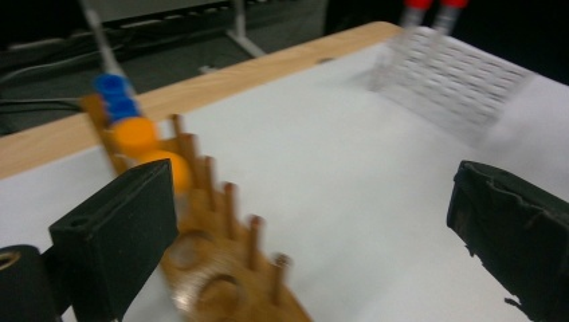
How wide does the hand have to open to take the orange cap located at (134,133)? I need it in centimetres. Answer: about 1.9 centimetres
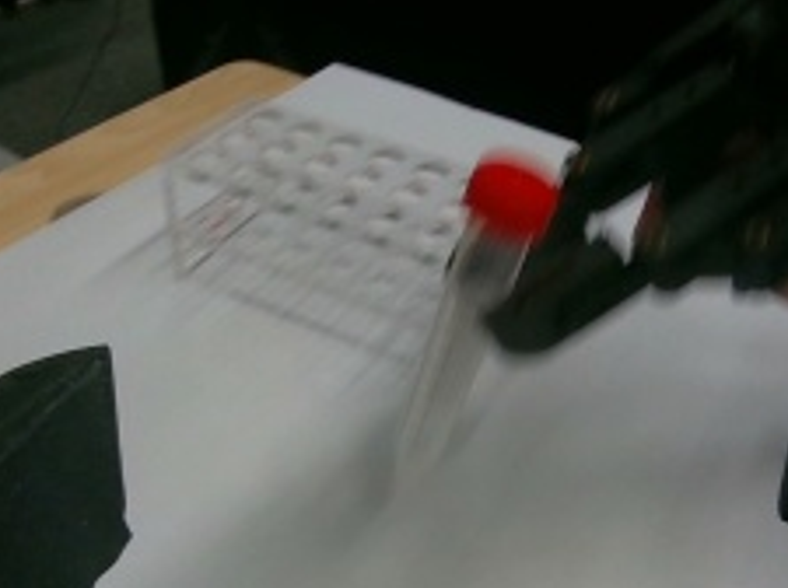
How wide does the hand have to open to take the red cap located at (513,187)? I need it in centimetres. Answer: about 2.2 centimetres
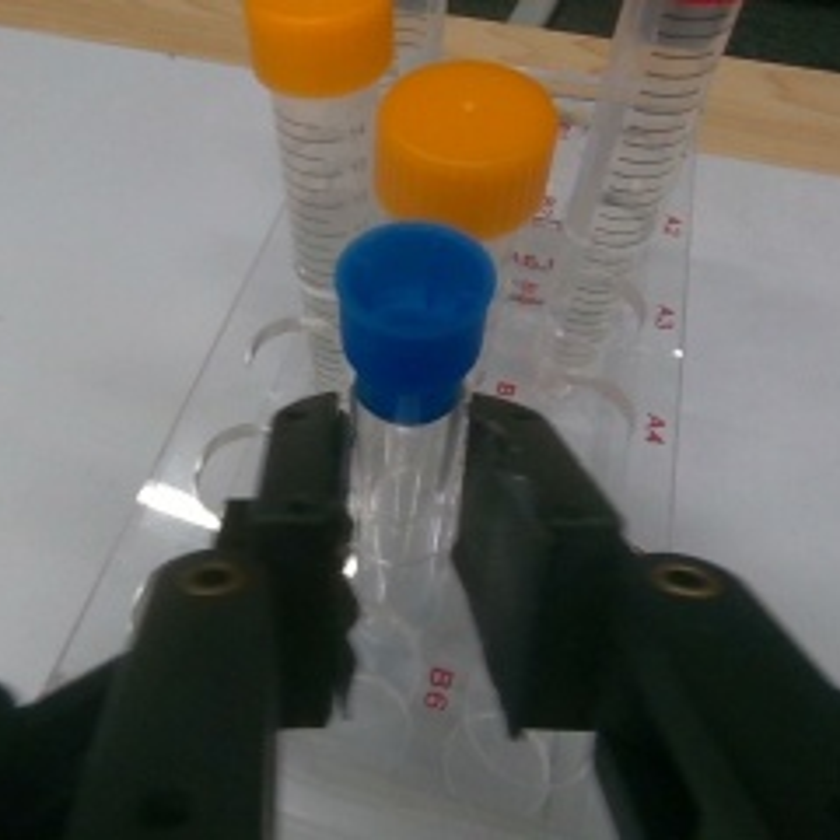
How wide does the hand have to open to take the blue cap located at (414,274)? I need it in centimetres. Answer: about 1.3 centimetres
